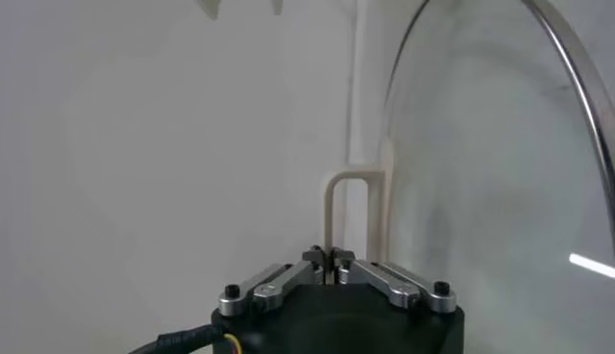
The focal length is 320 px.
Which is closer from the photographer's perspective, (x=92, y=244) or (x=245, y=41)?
(x=245, y=41)

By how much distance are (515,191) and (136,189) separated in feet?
2.016

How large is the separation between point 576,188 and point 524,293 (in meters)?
0.056

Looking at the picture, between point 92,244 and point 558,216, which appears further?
point 92,244

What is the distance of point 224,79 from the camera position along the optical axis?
56.0 centimetres

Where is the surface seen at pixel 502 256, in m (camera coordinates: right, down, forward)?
(0.099, 0.040, 0.163)

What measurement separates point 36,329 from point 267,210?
1.762 ft

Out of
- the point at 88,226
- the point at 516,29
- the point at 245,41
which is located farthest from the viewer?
the point at 88,226

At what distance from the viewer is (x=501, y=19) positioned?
16.5 cm

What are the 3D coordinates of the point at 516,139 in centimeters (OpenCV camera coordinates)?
(10.1, -2.0, 15.3)

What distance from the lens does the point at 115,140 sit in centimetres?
57.4

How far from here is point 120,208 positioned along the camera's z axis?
0.599 meters

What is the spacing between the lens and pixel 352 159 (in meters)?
0.548

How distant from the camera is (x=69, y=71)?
547 millimetres

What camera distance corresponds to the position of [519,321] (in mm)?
151

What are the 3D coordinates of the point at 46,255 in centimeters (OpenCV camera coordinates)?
(-51.8, 14.7, 61.2)

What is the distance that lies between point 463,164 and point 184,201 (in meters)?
0.528

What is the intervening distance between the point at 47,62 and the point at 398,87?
59.9 centimetres

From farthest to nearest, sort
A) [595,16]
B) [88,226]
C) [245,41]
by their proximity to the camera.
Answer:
[88,226] → [245,41] → [595,16]

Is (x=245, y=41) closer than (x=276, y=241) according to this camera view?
Yes

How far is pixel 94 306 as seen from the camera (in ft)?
2.091

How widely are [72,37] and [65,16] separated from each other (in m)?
0.032

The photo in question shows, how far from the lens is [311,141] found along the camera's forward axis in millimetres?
587
